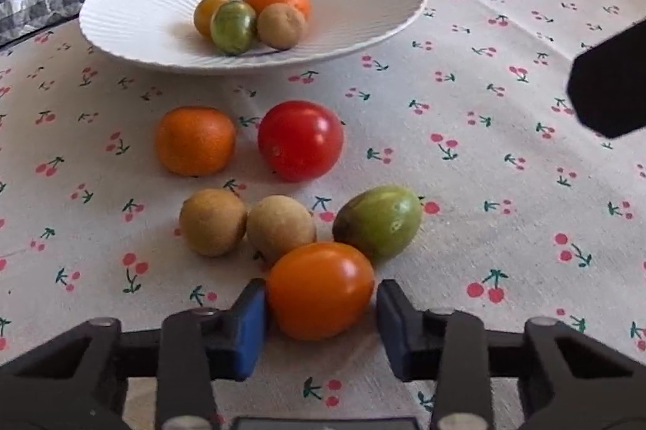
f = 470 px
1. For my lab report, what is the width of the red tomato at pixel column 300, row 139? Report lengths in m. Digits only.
0.037
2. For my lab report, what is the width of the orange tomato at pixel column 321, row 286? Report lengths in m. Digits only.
0.036
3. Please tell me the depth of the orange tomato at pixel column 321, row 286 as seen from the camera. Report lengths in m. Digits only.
0.146
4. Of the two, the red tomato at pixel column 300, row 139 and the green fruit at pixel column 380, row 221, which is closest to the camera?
green fruit
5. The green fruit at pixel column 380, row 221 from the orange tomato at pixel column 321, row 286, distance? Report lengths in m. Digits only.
0.037
